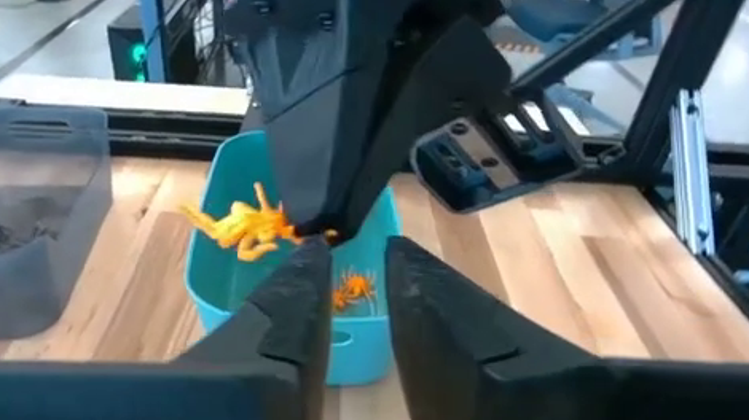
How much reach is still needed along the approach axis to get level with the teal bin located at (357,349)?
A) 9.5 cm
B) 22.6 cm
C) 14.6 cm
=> C
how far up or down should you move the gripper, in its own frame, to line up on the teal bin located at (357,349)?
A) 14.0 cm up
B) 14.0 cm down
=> B
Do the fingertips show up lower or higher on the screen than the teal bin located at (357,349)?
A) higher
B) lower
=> A
